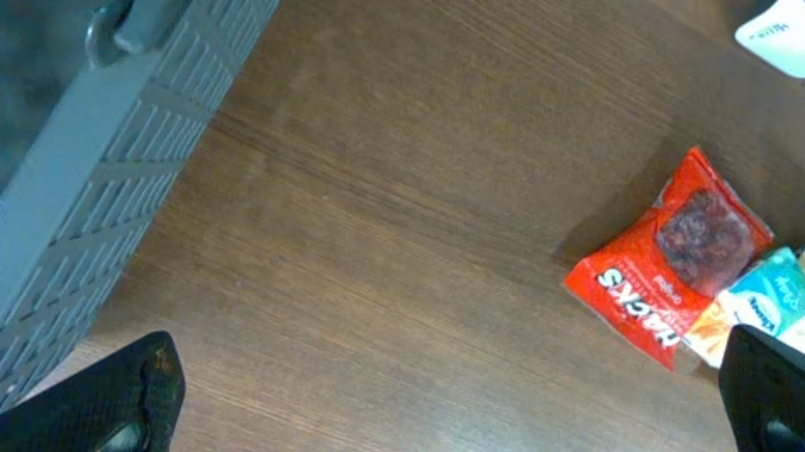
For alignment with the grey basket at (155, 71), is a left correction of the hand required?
yes
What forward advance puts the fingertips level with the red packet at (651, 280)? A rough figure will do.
29 cm along the approach axis.
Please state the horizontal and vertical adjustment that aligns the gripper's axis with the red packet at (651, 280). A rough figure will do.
The sideways and vertical offset from the gripper's axis to the red packet at (651, 280) is 16 cm right and 21 cm down.
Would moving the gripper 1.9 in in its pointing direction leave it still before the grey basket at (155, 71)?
yes
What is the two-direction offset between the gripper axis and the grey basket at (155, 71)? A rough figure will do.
The gripper should go 9 cm left and 3 cm up.
